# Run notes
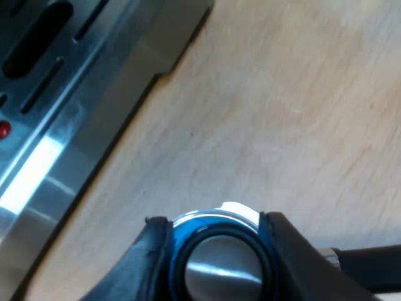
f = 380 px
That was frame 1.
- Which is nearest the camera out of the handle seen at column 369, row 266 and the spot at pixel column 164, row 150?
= handle seen at column 369, row 266
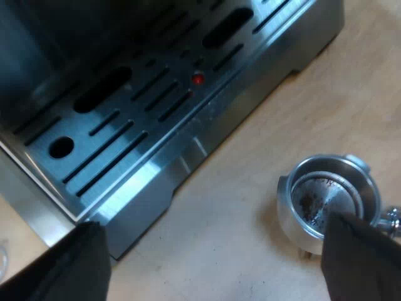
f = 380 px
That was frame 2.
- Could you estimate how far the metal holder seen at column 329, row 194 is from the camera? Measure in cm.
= 25.9
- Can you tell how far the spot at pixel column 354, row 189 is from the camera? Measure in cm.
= 25.5
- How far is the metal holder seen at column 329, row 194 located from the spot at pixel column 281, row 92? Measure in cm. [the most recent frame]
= 13.3
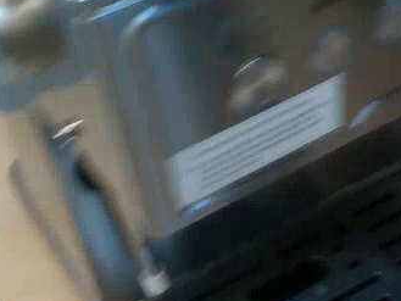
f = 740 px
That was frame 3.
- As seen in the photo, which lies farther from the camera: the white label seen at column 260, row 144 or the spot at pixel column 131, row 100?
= white label seen at column 260, row 144
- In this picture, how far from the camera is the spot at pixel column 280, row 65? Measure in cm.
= 24.5
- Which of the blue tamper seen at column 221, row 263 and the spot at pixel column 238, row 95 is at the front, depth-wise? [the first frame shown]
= blue tamper seen at column 221, row 263
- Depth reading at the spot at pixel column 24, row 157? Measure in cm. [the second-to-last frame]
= 28.2
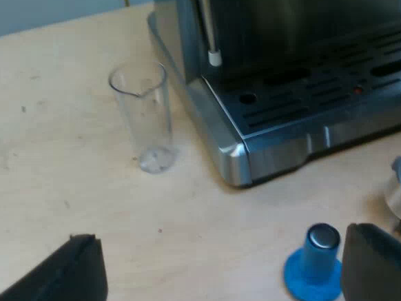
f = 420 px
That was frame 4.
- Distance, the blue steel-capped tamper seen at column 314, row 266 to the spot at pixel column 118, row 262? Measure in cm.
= 17.5
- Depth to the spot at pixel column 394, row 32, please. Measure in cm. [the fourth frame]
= 50.9
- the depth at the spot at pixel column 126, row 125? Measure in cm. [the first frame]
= 25.2
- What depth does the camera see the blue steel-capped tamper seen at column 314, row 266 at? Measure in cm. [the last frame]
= 32.1
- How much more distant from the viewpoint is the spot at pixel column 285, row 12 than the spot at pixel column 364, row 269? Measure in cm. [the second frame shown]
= 23.1
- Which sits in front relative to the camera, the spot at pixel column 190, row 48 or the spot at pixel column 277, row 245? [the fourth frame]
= spot at pixel column 277, row 245
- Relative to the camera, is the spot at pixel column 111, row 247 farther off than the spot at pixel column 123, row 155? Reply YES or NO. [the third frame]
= YES.
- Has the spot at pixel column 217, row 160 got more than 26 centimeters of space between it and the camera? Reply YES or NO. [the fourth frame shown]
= YES.
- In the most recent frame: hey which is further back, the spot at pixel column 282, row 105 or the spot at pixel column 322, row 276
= spot at pixel column 282, row 105
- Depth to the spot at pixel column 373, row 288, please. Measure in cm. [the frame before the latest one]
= 43.9
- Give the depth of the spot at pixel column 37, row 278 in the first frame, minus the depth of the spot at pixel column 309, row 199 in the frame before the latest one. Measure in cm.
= -26.3
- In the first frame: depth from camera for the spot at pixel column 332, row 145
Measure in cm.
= 23.2
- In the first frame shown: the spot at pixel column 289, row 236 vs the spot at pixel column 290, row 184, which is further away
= spot at pixel column 290, row 184
